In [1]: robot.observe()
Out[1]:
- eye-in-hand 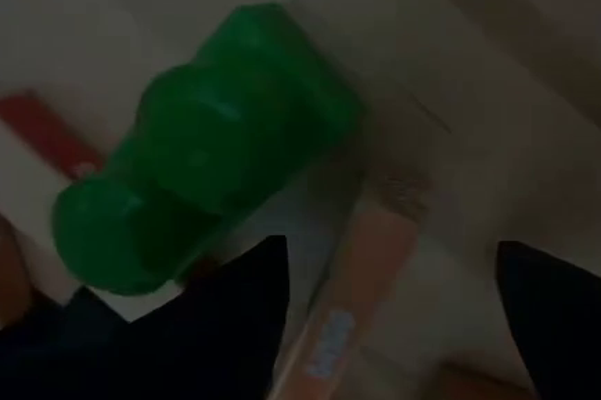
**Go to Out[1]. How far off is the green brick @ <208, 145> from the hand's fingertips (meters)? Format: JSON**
{"result_m": 0.053}

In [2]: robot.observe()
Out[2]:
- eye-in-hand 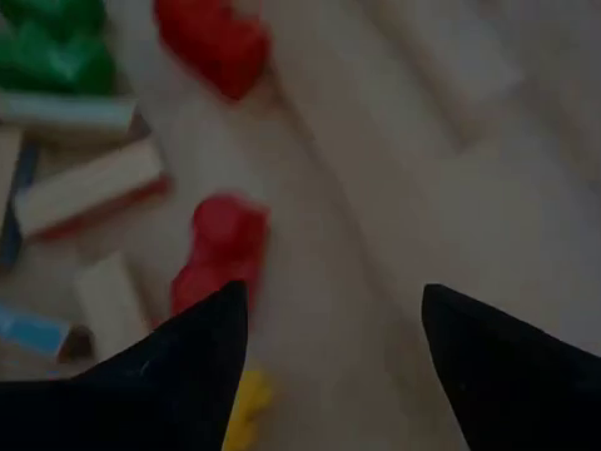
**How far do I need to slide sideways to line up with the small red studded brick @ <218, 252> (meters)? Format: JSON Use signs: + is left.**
{"left_m": 0.049}

